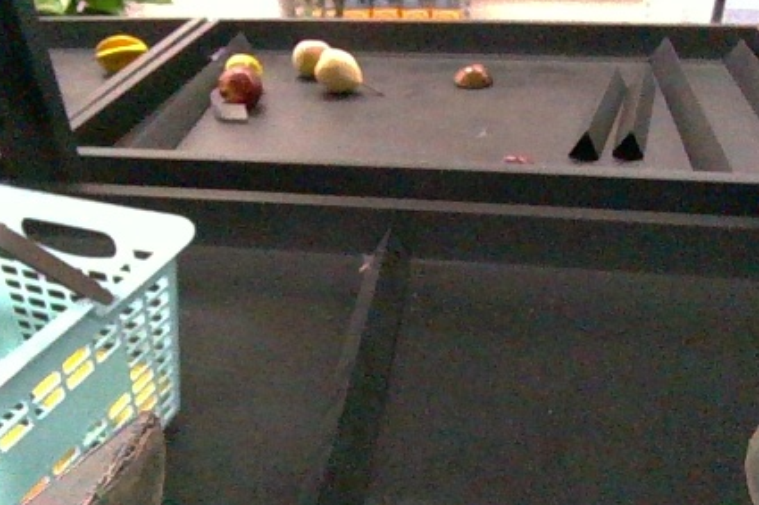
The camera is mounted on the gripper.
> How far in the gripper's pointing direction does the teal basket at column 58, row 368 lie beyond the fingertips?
28.7 centimetres
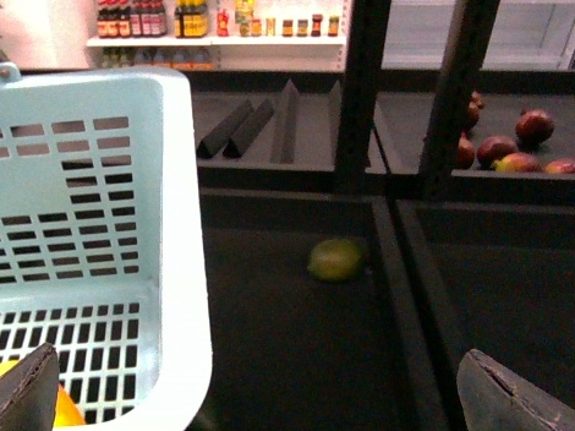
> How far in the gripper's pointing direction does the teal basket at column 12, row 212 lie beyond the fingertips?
27.4 centimetres
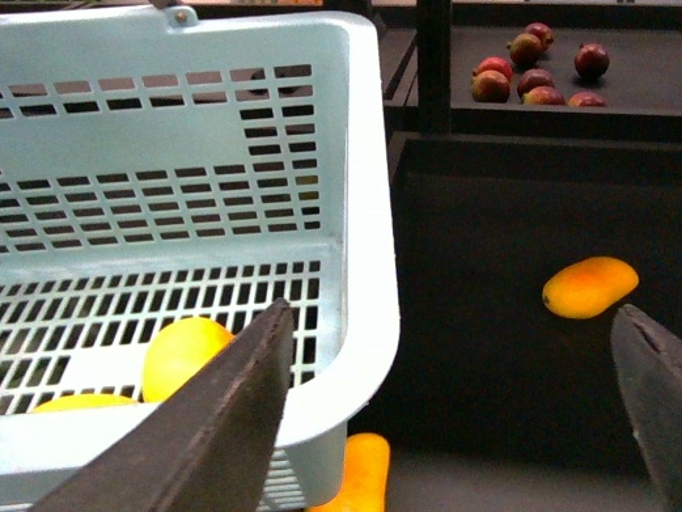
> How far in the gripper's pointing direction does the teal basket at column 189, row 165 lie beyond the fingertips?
27.0 centimetres
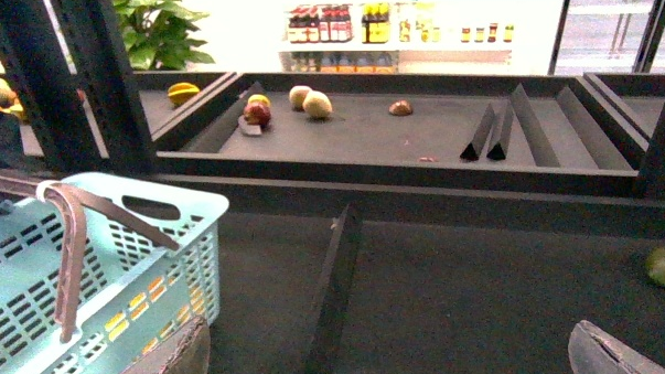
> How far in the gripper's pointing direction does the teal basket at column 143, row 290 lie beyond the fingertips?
29.5 centimetres
